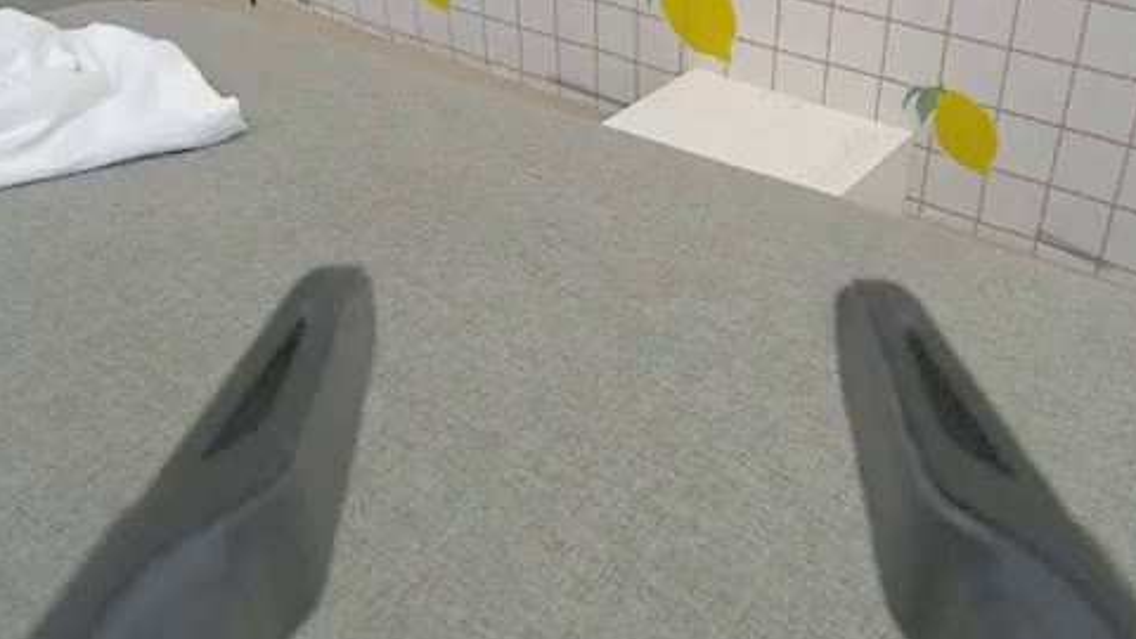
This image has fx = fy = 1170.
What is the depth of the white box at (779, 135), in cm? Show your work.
Actual span: about 23.4 cm
Edges: (647, 94), (903, 174)
Span in pixels = sqrt((903 - 647)^2 + (174 - 94)^2) = 268 px
Depth = focal length * actual span / span in pixels = 1170 * 23.4 / 268 = 102.2 cm
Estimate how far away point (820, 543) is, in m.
0.287
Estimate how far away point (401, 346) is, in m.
0.356
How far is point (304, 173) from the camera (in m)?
0.460
